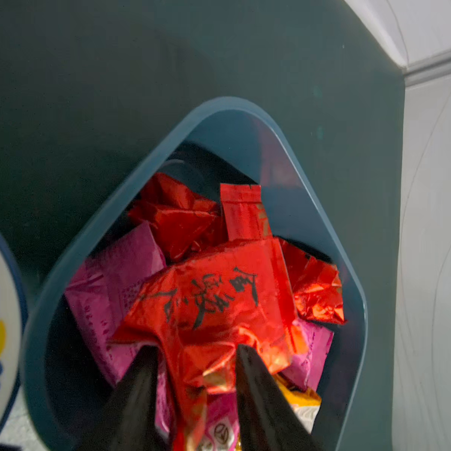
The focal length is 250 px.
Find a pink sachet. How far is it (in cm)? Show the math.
Position in the image: (303, 373)
Endpoints: (296, 386), (319, 325)
Apparent span = √((319 − 296)² + (386 − 325)²) = 65 px
Physical span ≈ 5.1 cm
Depth = focal length × physical span ÷ apparent span = 250 × 5.1 ÷ 65 = 19.6 cm
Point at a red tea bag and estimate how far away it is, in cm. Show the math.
Position in the image: (183, 217)
Endpoints: (155, 240), (202, 196)
Apparent span = √((202 − 155)² + (240 − 196)²) = 64 px
Physical span ≈ 3.5 cm
Depth = focal length × physical span ÷ apparent span = 250 × 3.5 ÷ 64 = 13.7 cm
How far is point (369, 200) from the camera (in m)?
0.368
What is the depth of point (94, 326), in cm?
11.9
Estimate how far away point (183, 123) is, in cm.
9.7
